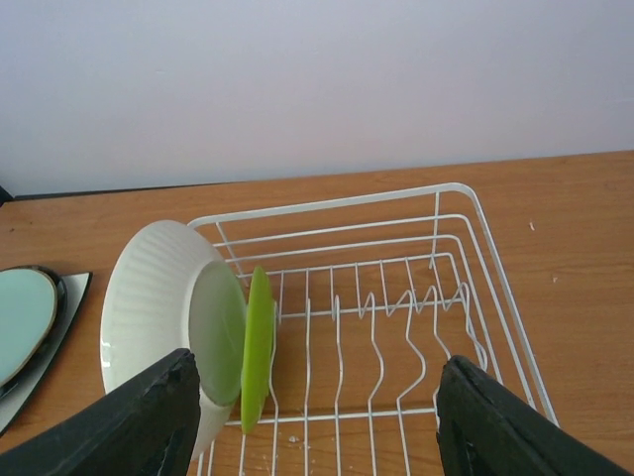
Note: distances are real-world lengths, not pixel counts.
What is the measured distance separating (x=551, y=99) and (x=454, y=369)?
0.530 metres

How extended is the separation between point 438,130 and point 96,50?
474mm

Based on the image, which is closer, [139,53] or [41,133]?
[139,53]

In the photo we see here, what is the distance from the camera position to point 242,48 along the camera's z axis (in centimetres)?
48.4

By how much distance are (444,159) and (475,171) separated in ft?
0.164

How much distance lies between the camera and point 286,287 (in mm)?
489

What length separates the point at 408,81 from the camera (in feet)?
1.624

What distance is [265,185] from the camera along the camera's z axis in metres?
0.623

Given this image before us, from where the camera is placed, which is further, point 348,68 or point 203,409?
point 348,68

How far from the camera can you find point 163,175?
675 mm

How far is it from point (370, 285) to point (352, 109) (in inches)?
9.58

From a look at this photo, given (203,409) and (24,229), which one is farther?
(24,229)

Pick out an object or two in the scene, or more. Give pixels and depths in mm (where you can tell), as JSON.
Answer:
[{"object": "white wire dish rack", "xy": [327, 203]}, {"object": "upright pale ribbed plate", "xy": [158, 307], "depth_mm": 269}, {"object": "lime-green plate", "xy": [256, 347], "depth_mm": 298}]

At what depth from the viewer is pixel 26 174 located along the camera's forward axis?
0.715 metres

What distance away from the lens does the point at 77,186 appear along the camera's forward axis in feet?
2.379

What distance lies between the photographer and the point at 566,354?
14.86 inches

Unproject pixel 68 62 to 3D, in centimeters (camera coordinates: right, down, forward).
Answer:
(-34.0, -23.7, 52.6)

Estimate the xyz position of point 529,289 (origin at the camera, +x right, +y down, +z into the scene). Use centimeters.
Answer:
(23.7, 5.9, 42.9)
